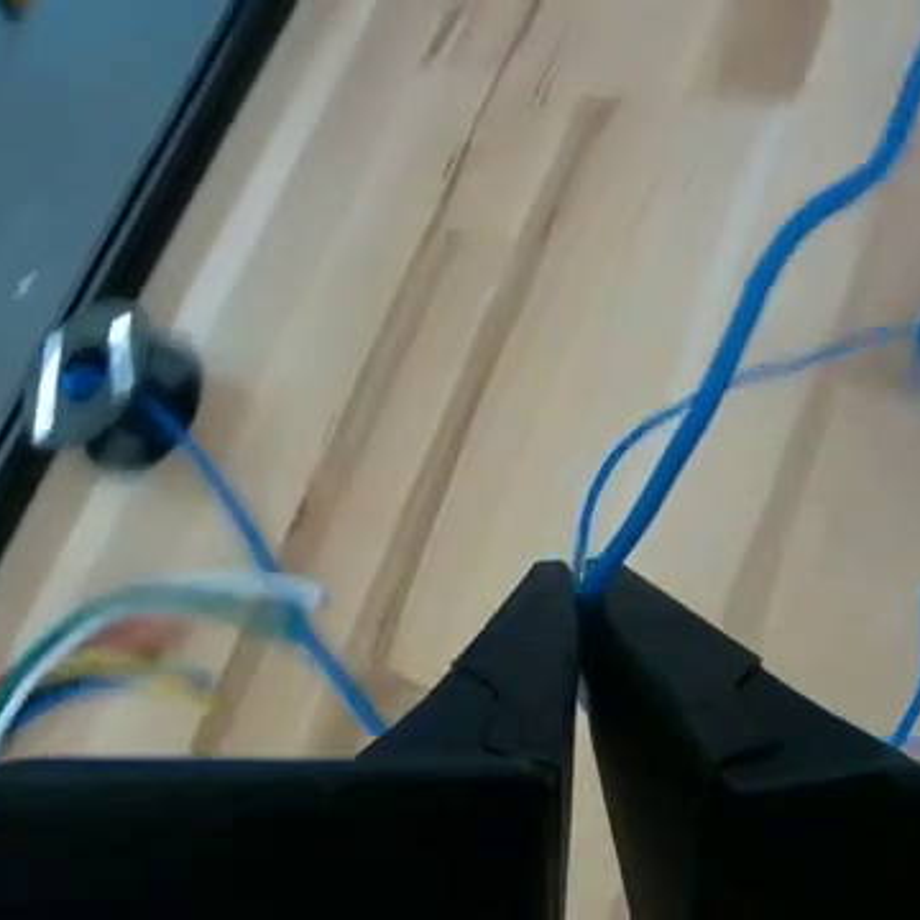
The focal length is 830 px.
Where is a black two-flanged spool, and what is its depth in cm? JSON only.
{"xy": [116, 371], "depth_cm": 34.2}
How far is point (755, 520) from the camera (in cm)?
26.5
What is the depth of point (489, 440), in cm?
30.8
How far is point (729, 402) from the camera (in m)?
0.28
